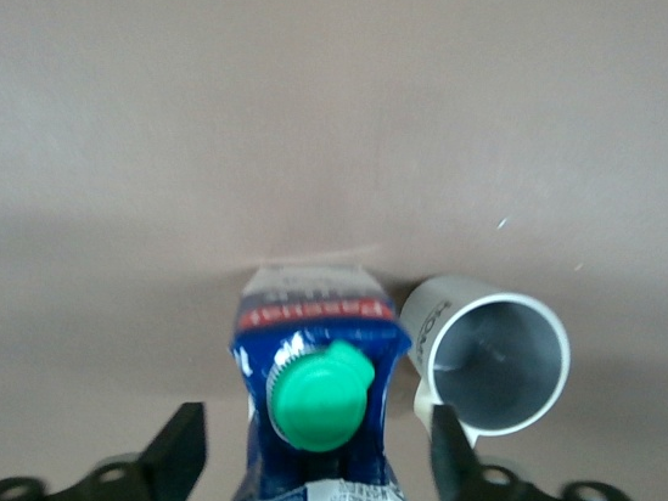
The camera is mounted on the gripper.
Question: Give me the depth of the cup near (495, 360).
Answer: 0.31 meters

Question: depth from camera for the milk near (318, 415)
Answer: 0.17 meters

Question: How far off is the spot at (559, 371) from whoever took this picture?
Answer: 0.25 meters

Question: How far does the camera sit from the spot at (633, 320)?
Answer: 0.36 meters

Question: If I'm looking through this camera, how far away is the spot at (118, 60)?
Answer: 0.32 meters

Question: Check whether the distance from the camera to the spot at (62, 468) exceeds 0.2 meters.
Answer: yep

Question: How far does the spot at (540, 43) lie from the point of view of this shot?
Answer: 0.33 meters

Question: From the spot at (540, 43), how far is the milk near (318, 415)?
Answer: 0.30 meters

